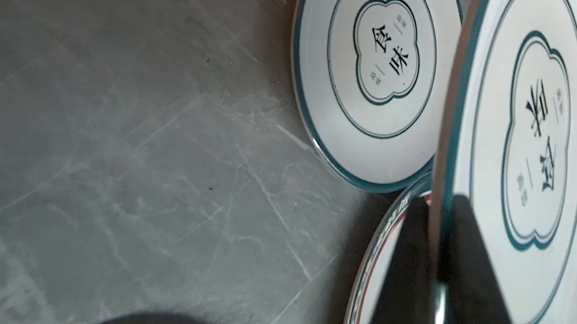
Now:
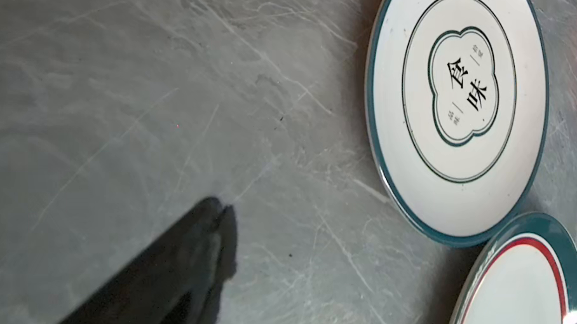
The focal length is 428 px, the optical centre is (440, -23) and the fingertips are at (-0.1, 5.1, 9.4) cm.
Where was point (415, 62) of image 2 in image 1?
[341, 23]
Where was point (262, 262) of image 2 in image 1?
[182, 192]
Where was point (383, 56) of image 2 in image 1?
[310, 13]
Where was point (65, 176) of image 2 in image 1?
out of view
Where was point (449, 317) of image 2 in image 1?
[361, 257]
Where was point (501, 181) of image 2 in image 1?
[417, 140]
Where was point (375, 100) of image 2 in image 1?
[301, 53]
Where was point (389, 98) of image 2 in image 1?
[314, 54]
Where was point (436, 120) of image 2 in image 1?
[359, 79]
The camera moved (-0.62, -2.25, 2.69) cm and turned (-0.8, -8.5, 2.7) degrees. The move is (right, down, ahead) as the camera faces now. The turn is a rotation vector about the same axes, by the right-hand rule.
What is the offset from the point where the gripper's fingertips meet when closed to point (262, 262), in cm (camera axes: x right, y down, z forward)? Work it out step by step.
Match in image 1: (182, 192)
Lens distortion: small
Corrected for the turn = (182, 192) rotated by (0.8, 8.5, -2.7) degrees = (273, 179)
Parallax in y = 179 − 262 = -83 px
Pixels from centre = 179 − (-23) = 202 px
Depth = (focal length × move down − pixels from centre × move ahead) / parallax = (428 × (-2.25) − 202 × 2.69) / (-83) = (-963 − 543.38) / (-83) = -1506.38 / (-83) = 18.1 cm
Right of the camera ≈ -7.6 cm
Down from the camera ≈ 11.2 cm
From the fingertips = (right, down, depth) − fingertips = (-7.6, 11.2, 18.1) − (-0.1, 5.1, 9.4) = (-7.5, 6.1, 8.7) cm
If I closed now, would that point be between the fingertips? no
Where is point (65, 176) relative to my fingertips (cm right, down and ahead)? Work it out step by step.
Match in image 1: out of view, so can't triangulate
Depth by eye ≈ 14.8 cm
Right of the camera ≈ -13.0 cm
Down from the camera ≈ 6.5 cm
From the fingertips = (right, down, depth) − fingertips = (-13.0, 6.5, 14.8) − (-0.1, 5.1, 9.4) = (-12.9, 1.4, 5.4) cm
If I closed now, would that point be between the fingertips? no
